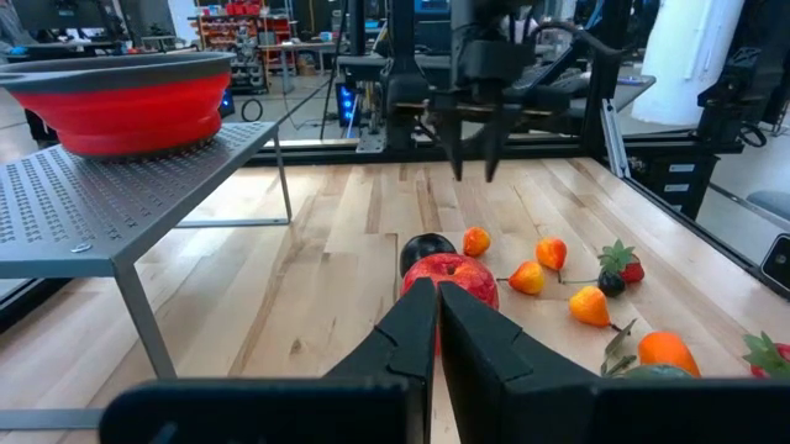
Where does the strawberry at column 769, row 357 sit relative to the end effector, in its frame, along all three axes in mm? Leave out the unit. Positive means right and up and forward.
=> +282, -148, +162
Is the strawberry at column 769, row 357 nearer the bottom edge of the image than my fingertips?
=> yes
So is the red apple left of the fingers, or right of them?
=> right
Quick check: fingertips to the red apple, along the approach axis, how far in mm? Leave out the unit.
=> 197
